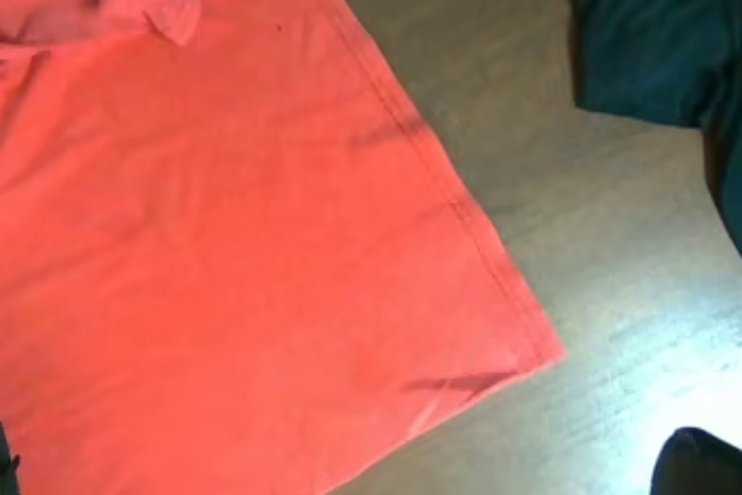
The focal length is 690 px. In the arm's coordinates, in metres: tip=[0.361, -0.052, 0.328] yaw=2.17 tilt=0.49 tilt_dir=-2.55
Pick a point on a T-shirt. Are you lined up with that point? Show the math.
T-shirt: pixel (91, 218)
Going straight down, the gripper lands at: (333, 296)
Gap right in the picture: about -0.152 m
Gap up in the picture: about 0.047 m
Picture right, in the arm's axes = (cos(yaw), sin(yaw)) = (cos(2.17), sin(2.17)) = (-0.564, 0.826)
Picture up, in the arm's axes = (-sin(yaw), cos(yaw)) = (-0.826, -0.564)
Move = gap right * picture right + gap up * picture up = -0.152 * (-0.564, 0.826) + 0.047 * (-0.826, -0.564) = (0.047, -0.152) m
Target = tip + move = (0.361, -0.052) + (0.047, -0.152) = (0.408, -0.204) m
Length of the move = sqrt(0.047^2 + (-0.152)^2) = 0.159 m
Lined up (within 0.02 m)? 0.159 >= 0.02, so no
